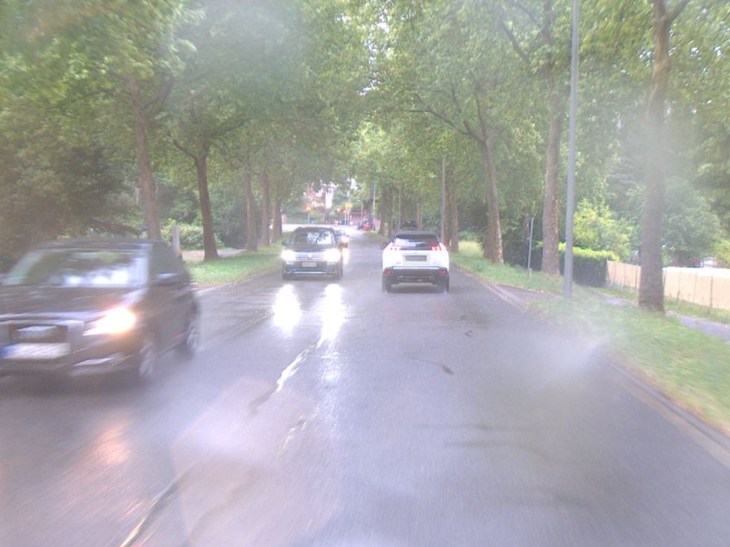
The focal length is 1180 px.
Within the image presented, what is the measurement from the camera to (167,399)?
36.2 feet

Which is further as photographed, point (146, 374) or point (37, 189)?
point (37, 189)

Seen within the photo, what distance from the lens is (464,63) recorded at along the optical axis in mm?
40740

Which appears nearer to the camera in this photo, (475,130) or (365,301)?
(365,301)

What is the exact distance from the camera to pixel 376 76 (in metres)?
49.6

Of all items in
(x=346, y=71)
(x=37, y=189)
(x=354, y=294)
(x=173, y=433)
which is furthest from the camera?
(x=37, y=189)

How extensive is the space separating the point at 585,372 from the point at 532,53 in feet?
93.5

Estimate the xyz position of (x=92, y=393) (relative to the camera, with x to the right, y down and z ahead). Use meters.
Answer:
(-2.64, 1.11, 11.78)

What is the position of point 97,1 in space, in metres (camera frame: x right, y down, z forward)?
(-5.03, -4.92, 22.61)

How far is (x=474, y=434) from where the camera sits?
898 centimetres

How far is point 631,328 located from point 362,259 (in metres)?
13.3

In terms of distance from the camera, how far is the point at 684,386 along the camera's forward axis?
36.2 feet

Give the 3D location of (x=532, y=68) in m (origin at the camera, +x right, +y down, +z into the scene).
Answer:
(5.81, -6.80, 40.39)

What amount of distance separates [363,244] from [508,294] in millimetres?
3853

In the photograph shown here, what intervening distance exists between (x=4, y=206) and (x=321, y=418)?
50.1m

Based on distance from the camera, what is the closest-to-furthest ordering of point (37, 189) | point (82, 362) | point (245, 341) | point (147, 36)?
1. point (82, 362)
2. point (245, 341)
3. point (147, 36)
4. point (37, 189)

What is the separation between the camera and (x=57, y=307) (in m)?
11.9

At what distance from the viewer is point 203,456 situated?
817 cm

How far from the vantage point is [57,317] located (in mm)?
11851

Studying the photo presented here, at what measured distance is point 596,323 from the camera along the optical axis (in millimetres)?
17651

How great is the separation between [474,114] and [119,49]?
3109 centimetres

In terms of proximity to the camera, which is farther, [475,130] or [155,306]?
[475,130]

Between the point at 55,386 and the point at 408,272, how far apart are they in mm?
18255
